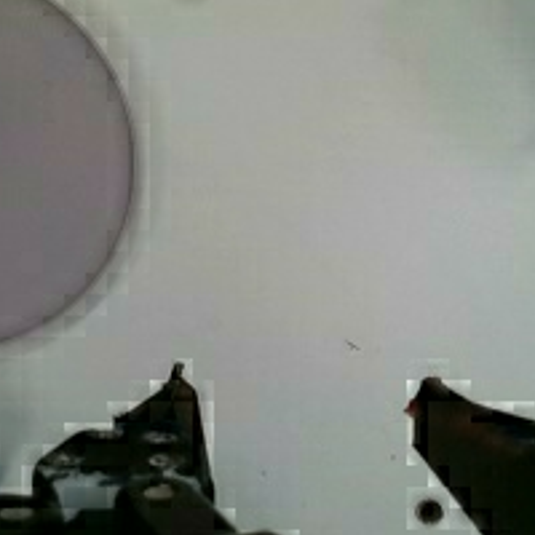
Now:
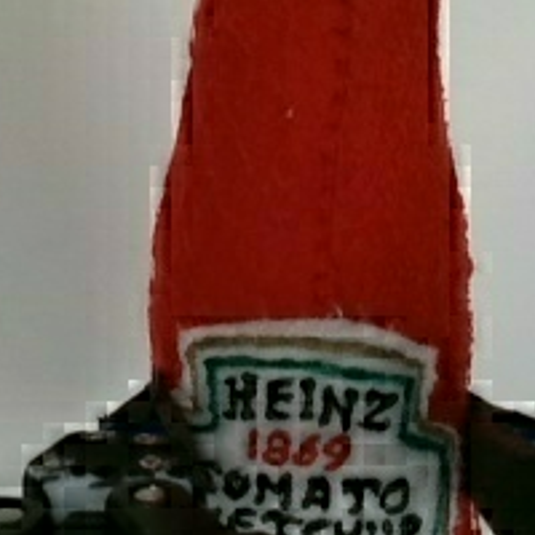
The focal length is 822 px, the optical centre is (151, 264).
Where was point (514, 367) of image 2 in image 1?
[196, 211]
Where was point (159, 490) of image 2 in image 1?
on the gripper
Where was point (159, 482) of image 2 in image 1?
on the gripper
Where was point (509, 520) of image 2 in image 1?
on the gripper
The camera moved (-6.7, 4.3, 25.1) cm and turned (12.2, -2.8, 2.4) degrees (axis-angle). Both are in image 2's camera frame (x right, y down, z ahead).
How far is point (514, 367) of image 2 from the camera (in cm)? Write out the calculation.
Same point in image 1: (196, 211)
Lens distortion: small
Without the rotation = (196, 211) rotated by (-12.2, 2.8, -2.4) degrees = (239, 384)
Parallax in x = 239 - 514 = -275 px
Pixels from centre = 239 - 151 = 88 px
Depth = (focal length * move right - pixels from centre * move ahead) / parallax = (822 * (-6.7) - 88 * 25.1) / (-275) = (-5507.4 - 2208.8) / (-275) = -7716.2 / (-275) = 28.1 cm
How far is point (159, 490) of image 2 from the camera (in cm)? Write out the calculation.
Same point in image 1: it moves with the camera, so can't triangulate
Estimated depth: about 11.0 cm
